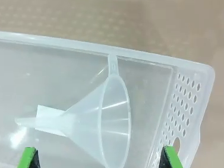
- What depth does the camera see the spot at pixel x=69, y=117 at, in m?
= 0.257
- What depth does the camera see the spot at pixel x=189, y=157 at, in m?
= 0.193
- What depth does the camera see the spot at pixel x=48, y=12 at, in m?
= 0.234
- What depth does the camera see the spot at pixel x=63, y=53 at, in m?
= 0.246
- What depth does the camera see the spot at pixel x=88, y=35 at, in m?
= 0.242
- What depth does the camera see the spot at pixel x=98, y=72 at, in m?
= 0.251
